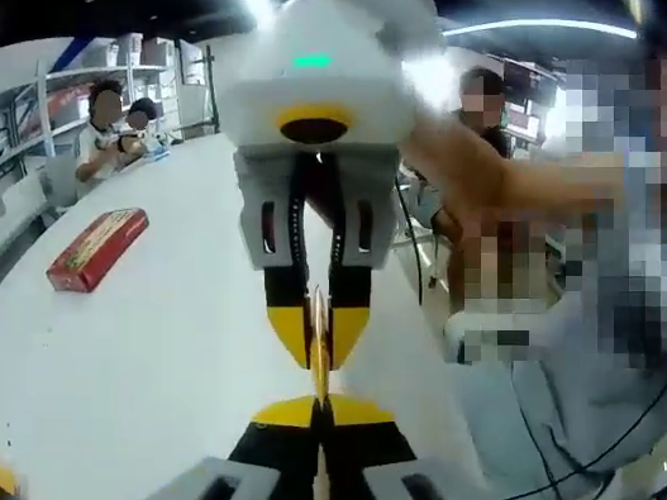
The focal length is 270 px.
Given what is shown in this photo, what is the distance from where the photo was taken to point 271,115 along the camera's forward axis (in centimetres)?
7.5

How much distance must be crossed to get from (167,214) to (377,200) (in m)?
0.598

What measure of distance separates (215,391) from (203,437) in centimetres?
5.1

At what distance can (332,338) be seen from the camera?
14.6cm

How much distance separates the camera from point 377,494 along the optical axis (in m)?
0.039

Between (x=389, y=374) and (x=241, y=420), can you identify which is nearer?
(x=241, y=420)

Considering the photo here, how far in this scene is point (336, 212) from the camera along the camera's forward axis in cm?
13.9

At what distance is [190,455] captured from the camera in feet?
0.515

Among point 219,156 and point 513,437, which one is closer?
point 513,437

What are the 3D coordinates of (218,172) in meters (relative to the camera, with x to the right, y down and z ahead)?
(-0.378, -0.261, 0.800)

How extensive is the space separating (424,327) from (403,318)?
0.093ft

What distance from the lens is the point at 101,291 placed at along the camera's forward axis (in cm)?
32.5

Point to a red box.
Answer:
[95, 248]

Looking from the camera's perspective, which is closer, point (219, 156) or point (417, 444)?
point (417, 444)

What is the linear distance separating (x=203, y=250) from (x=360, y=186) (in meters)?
0.378

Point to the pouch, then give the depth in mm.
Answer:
[318, 361], 142 mm

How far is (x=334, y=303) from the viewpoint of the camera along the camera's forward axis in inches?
5.56

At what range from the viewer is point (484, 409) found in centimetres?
35.5

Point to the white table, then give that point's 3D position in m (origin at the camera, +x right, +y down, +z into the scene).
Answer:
(148,358), at (-0.217, 0.123, 0.238)

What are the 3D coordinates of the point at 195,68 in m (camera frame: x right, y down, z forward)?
(-0.996, -1.364, 1.432)
